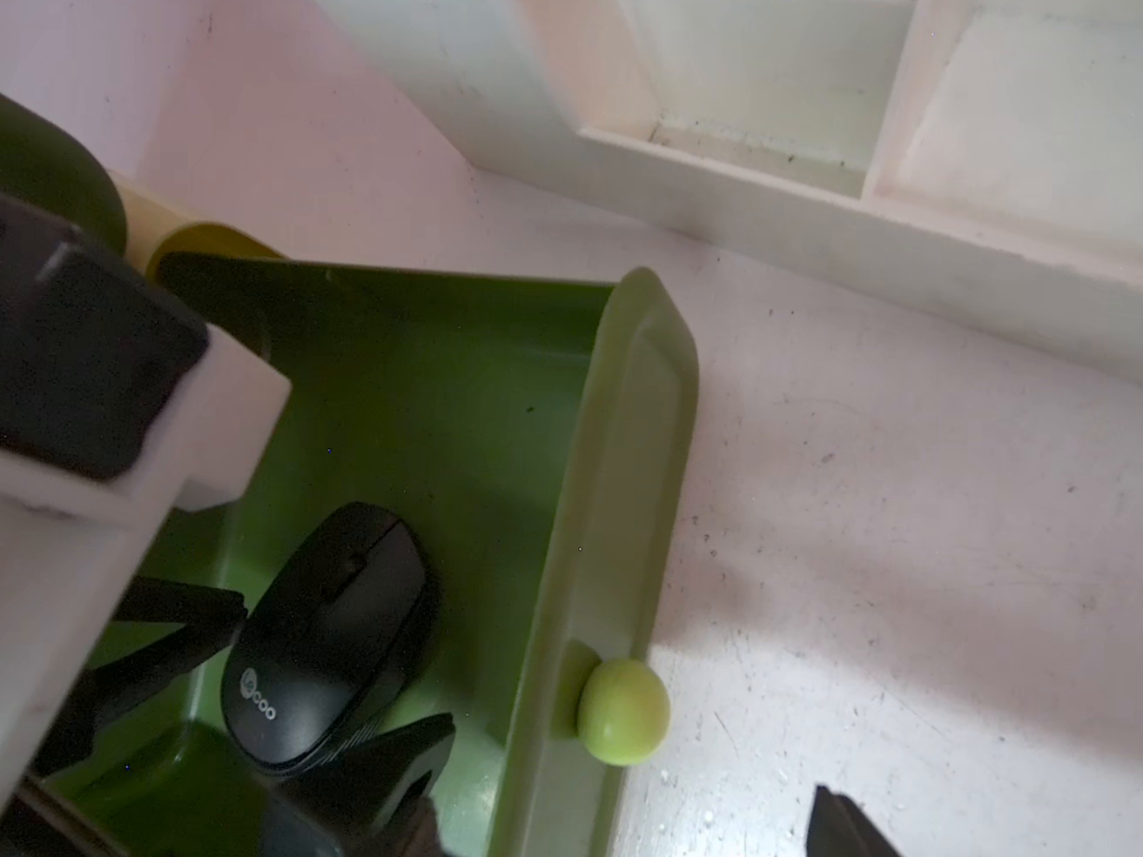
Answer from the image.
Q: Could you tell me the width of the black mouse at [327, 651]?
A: 2.4 inches
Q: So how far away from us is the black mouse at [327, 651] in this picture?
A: 8.0 inches
